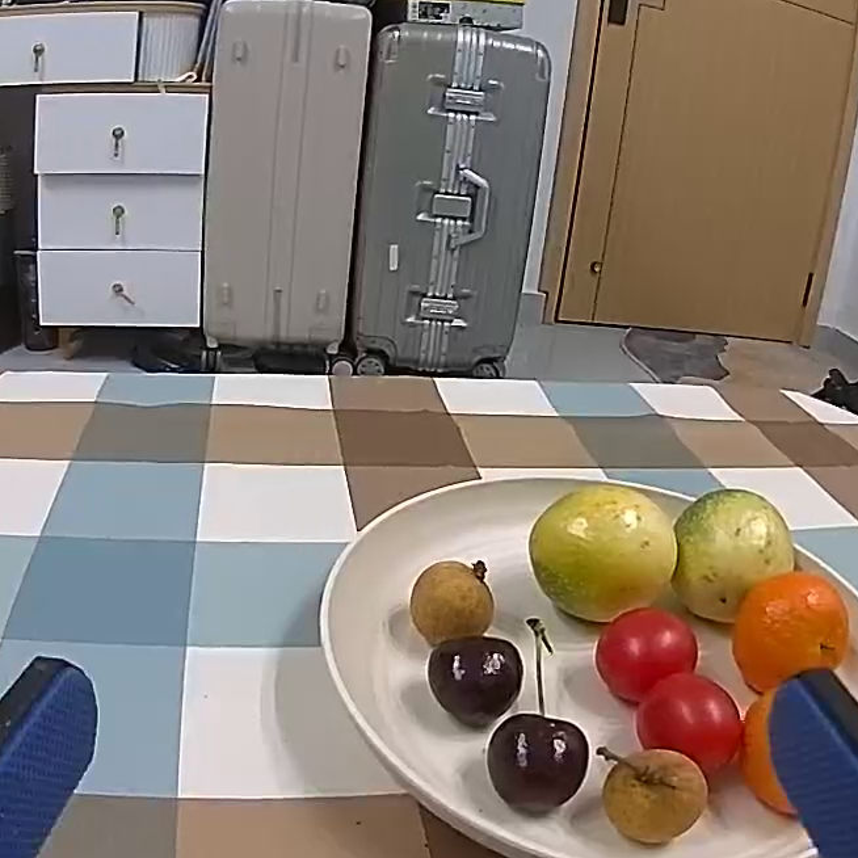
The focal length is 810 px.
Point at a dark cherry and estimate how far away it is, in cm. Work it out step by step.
Pixel: (476, 673)
Endpoints: (429, 682), (521, 682)
Size in pixels = 521 − 429 = 92 px
Physical size ≈ 3.1 cm
Depth = focal length × physical size / size in pixels = 810 × 3.1 / 92 = 27.3 cm
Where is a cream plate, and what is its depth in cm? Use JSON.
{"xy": [374, 650], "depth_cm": 28.8}
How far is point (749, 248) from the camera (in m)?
2.454
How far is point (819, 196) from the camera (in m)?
2.401
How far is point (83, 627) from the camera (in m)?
0.289
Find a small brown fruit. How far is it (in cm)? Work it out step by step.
Pixel: (448, 602)
Endpoints: (410, 610), (489, 592)
Size in pixels = √((489 − 410)² + (610 − 592)²) = 81 px
Physical size ≈ 3.0 cm
Depth = focal length × physical size / size in pixels = 810 × 3.0 / 81 = 30.0 cm
